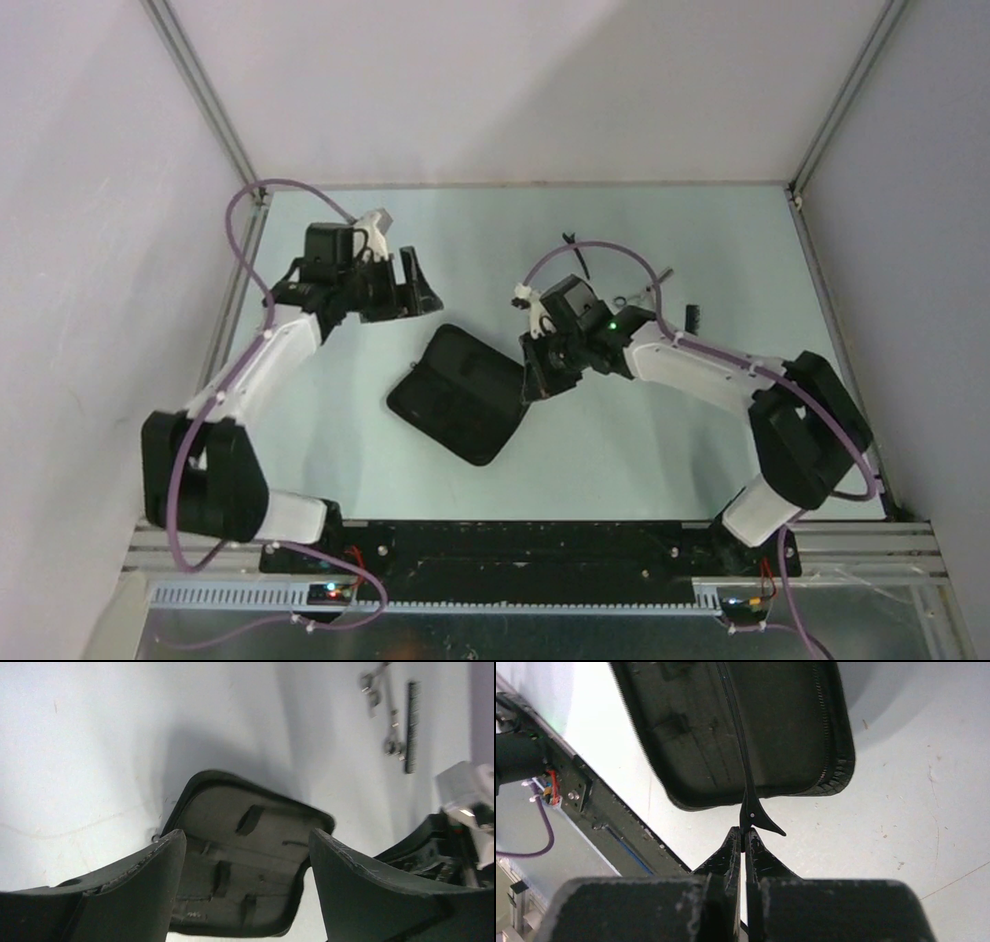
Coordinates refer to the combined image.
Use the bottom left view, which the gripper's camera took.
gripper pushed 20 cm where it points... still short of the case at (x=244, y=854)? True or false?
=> False.
